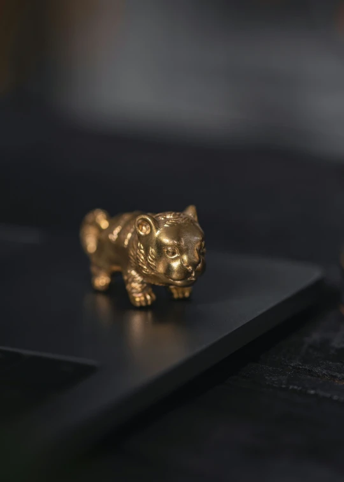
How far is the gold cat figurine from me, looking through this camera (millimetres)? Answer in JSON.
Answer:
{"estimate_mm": 286}
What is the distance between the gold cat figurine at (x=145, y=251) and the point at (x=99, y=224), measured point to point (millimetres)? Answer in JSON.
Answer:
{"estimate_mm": 35}
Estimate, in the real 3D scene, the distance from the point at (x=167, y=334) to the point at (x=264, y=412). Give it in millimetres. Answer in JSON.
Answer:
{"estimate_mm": 35}
